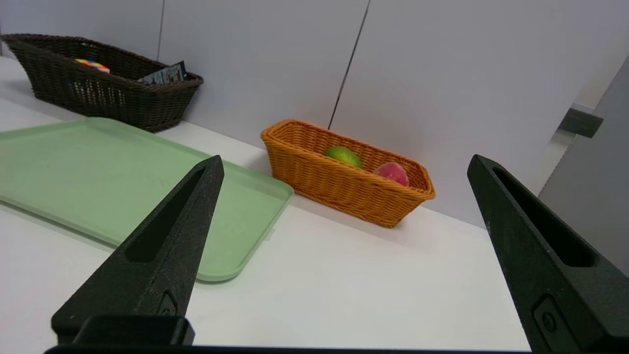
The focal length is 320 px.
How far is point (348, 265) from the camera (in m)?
0.402
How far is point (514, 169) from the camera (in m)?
0.616
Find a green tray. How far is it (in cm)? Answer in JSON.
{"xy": [90, 171], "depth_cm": 41.9}
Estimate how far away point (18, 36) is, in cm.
55.7
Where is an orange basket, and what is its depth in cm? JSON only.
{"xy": [341, 186], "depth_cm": 50.5}
